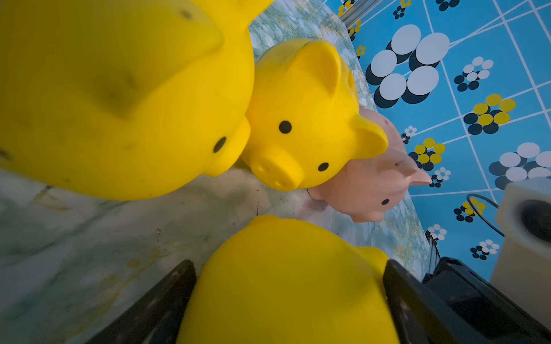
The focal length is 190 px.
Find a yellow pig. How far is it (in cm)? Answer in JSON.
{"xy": [310, 132], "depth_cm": 12.2}
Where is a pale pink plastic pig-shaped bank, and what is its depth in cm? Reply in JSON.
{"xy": [366, 189], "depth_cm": 18.0}
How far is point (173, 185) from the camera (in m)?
0.075
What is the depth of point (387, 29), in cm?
61.9
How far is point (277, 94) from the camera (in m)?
0.116
